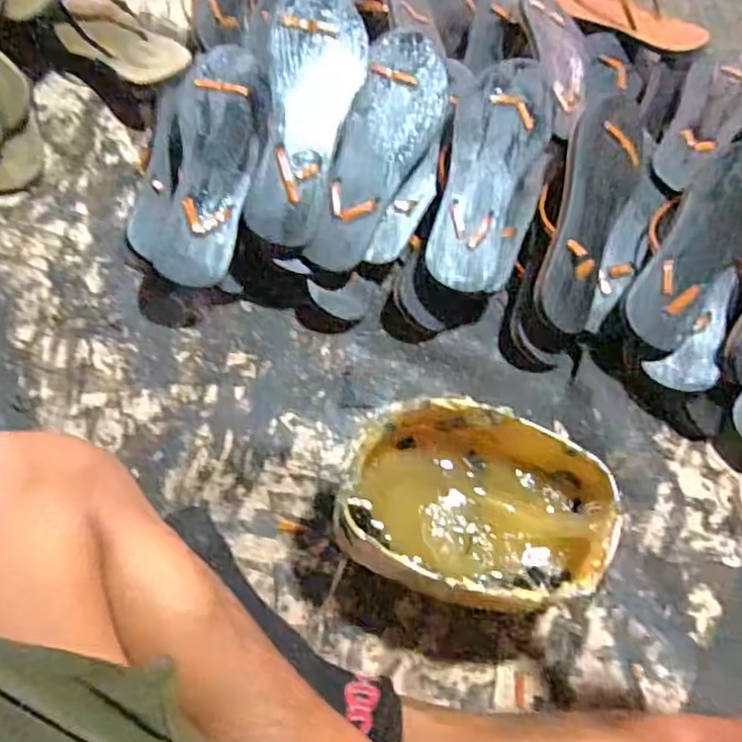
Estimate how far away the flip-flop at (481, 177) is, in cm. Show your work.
Endpoints: (518, 58), (468, 294)
Actual size ≈ 23.0 cm
Apparent size = √((518 - 468)² + (294 - 58)²) = 241 px
Focal length ≈ 670 px
Distance from the camera = focal length · actual size / apparent size = 670 · 23.0 / 241 = 63.9 cm
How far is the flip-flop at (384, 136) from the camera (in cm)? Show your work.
Endpoints: (424, 33), (343, 274)
Actual size ≈ 24.2 cm
Apparent size = √((424 - 343)² + (274 - 33)²) = 254 px
Distance from the camera = focal length · actual size / apparent size = 670 · 24.2 / 254 = 63.8 cm
